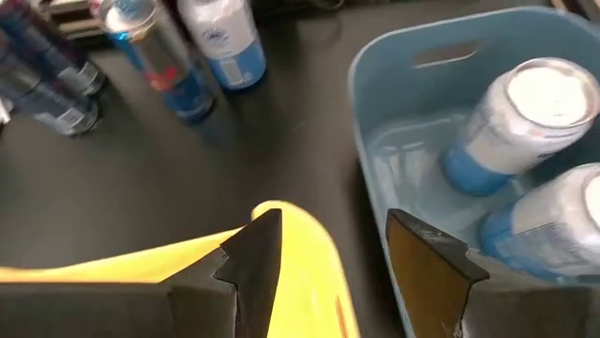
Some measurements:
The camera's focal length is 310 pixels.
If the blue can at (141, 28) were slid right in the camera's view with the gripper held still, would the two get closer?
Yes
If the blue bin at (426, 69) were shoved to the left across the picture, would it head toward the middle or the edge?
The middle
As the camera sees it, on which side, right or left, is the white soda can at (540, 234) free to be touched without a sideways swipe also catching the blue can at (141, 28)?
Right
